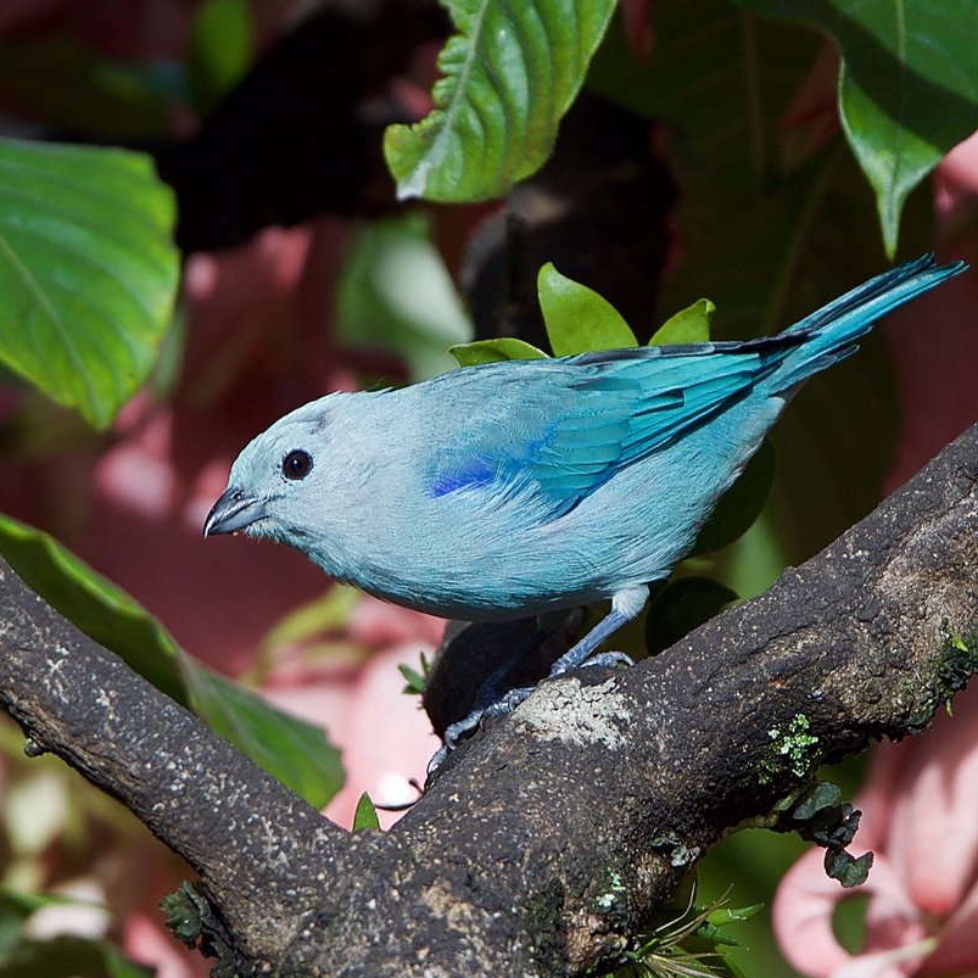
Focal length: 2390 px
the blue-gray tanager at 537,470 length estimate: 15.3 cm
the blue-gray tanager at 537,470 width across: 5.8 cm
distance from camera to the blue-gray tanager at 537,470: 46.5 cm
